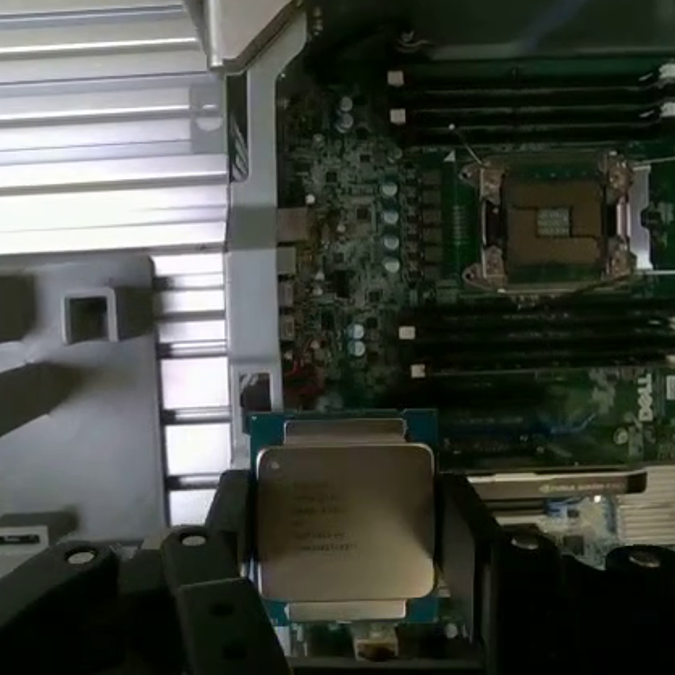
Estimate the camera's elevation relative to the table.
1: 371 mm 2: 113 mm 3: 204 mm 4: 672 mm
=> 1
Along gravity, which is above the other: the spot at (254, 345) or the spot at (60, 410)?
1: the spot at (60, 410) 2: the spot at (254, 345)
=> 2
